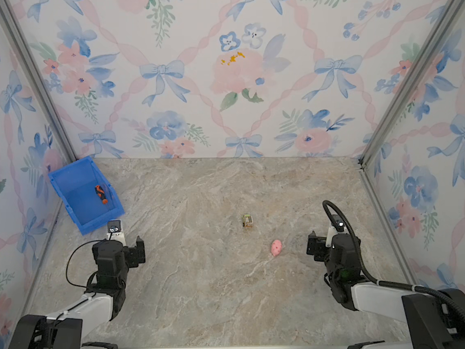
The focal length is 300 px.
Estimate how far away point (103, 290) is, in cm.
68.8
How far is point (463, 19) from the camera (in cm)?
79.9
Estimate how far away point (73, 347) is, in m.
0.446
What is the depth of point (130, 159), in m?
1.232
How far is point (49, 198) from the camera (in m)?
1.079
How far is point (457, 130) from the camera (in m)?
0.815
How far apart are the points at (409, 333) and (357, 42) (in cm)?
79.4
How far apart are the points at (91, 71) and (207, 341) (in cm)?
87.4
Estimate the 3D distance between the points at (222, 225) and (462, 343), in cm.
67.6
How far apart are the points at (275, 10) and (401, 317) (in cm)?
79.6
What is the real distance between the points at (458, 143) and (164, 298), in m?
0.909
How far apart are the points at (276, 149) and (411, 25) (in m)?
0.556
